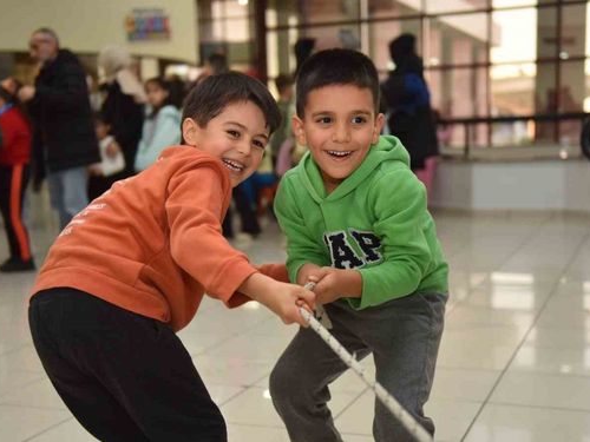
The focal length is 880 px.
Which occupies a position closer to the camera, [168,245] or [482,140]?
[168,245]

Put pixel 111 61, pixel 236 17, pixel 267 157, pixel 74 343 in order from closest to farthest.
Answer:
pixel 74 343 < pixel 111 61 < pixel 267 157 < pixel 236 17

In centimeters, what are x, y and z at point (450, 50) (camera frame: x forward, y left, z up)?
(976, -171, 189)

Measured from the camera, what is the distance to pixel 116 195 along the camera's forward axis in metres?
1.73

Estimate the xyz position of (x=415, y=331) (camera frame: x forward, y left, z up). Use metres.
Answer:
(1.89, -0.26, -0.24)

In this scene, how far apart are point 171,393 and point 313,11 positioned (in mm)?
9213

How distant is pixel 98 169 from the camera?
609 centimetres

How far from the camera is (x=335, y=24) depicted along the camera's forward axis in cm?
1008

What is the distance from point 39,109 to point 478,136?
6227mm

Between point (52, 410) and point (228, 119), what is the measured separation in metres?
1.51

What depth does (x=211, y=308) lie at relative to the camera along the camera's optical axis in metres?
4.43

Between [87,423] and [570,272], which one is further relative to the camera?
[570,272]

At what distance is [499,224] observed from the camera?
7.43m

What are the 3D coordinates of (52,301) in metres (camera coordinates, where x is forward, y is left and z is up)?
(1.65, 0.45, -0.15)

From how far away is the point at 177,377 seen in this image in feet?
5.38

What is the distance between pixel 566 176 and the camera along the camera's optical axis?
26.0 feet

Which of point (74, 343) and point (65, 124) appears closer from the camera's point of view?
point (74, 343)

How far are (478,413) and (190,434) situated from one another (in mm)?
1338

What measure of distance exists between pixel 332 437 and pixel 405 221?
585mm

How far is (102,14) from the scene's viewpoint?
7035 mm

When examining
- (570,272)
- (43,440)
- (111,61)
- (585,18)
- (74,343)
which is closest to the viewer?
(74,343)

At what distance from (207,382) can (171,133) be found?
10.8 ft

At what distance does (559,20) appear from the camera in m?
9.23
